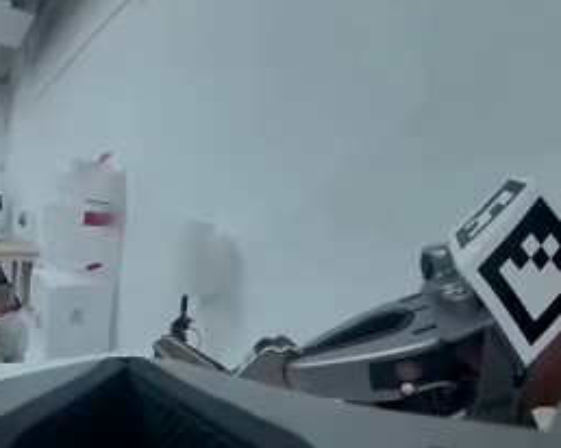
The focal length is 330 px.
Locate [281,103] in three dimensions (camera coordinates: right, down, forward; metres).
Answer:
(0.015, -0.278, 0.773)

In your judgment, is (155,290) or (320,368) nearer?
(320,368)

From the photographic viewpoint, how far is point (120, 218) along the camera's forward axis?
46.92 inches

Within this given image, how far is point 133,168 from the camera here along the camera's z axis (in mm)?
1159

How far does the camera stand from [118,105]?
1263mm

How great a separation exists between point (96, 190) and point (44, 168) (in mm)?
1372

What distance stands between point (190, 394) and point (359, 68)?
703mm

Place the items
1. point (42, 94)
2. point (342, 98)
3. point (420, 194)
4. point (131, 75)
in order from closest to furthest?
point (420, 194) → point (342, 98) → point (131, 75) → point (42, 94)

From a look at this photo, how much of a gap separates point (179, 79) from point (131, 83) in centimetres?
35.8

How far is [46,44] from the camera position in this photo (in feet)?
7.363

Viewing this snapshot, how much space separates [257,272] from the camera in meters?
0.801

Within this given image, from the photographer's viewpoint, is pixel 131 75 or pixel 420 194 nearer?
pixel 420 194

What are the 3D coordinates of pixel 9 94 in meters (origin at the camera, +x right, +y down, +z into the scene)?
(-3.853, -2.021, 3.494)

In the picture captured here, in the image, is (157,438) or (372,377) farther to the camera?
(372,377)

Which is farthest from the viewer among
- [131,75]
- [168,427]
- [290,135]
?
[131,75]

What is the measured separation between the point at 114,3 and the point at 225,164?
4.080 feet

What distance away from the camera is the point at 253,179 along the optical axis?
2.685 ft

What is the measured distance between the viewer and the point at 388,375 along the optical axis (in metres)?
0.194

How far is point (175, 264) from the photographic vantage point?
2.476 ft

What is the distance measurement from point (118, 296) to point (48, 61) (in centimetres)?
233.5

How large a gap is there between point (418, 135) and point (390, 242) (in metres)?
0.188

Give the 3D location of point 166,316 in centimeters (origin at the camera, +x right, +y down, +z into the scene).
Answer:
(-34.3, 30.3, 99.6)

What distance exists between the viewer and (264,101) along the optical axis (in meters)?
0.803
